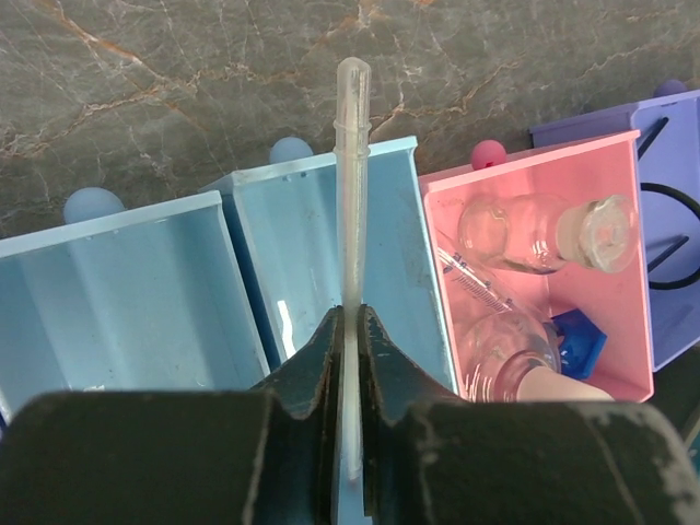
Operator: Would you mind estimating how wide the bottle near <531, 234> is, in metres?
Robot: about 0.043m
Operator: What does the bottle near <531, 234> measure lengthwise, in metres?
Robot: about 0.098m
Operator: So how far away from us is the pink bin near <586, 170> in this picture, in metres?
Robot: about 0.263m
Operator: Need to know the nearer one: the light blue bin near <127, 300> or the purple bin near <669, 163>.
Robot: the light blue bin
